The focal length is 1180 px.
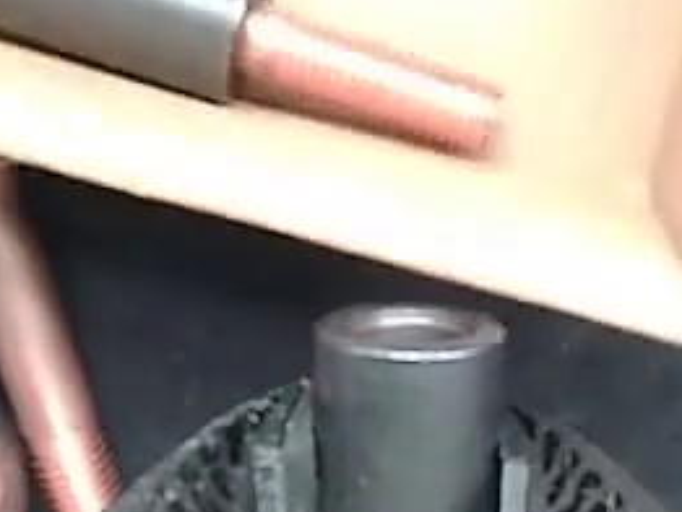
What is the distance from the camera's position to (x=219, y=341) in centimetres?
17.5

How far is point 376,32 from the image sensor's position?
159 millimetres

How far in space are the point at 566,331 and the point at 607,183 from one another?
0.075ft

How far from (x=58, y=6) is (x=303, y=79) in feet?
0.10

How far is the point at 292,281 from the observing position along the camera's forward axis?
0.17 meters

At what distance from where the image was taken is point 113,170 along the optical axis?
0.413 feet

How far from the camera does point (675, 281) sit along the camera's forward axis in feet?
0.42

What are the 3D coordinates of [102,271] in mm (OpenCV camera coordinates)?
(-34, 2, 174)

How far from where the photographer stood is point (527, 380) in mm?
170

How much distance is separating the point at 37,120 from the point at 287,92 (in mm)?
36

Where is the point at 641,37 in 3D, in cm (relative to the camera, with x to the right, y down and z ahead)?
(4.0, -2.9, 15.6)

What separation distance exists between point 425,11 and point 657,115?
0.03m

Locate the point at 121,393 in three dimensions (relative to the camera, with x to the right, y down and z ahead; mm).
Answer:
(-32, 20, 178)

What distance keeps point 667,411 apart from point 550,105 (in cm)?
4.8

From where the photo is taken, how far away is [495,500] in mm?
124

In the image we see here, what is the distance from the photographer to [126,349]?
0.579 ft

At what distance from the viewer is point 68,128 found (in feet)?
0.41
